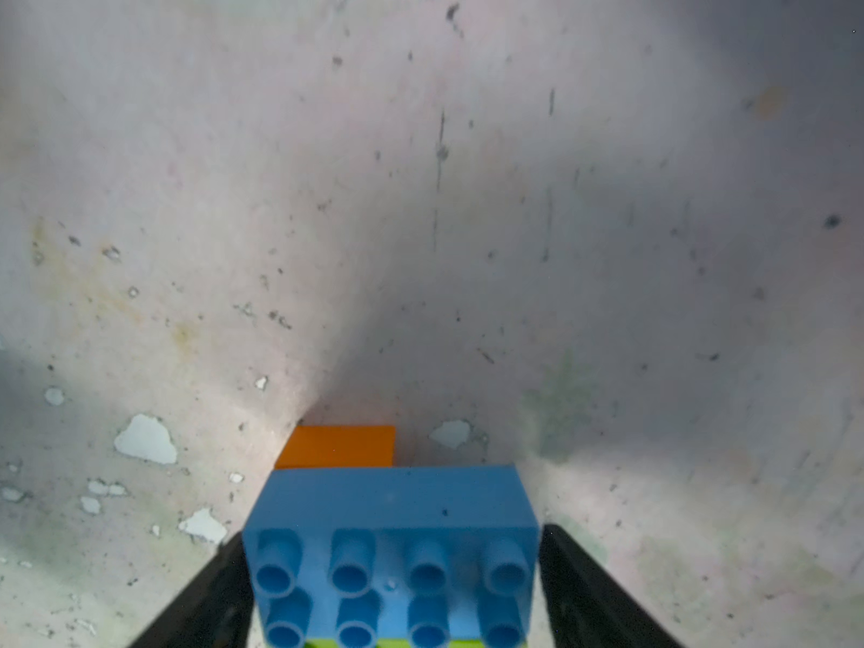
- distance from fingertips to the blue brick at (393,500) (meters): 0.017
